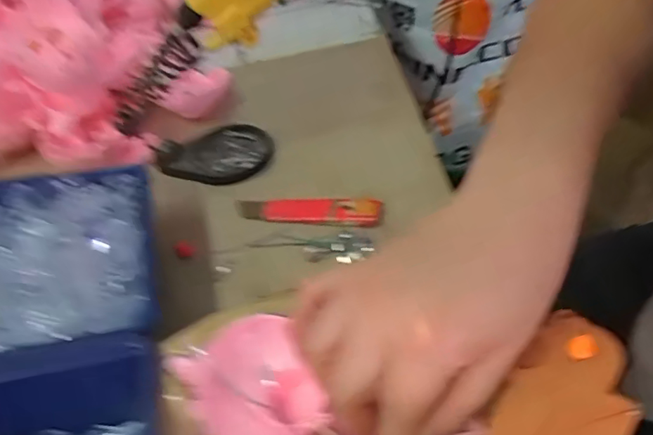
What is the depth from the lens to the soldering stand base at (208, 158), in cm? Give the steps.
Edges: (159, 170), (273, 139)
True span across the line of sight ≈ 9.6 cm
Span in pixels = √((273 − 159)² + (170 − 139)²) = 118 px
Focal length ≈ 530 px
Depth = focal length × true span / span in pixels = 530 × 9.6 / 118 = 43.1 cm
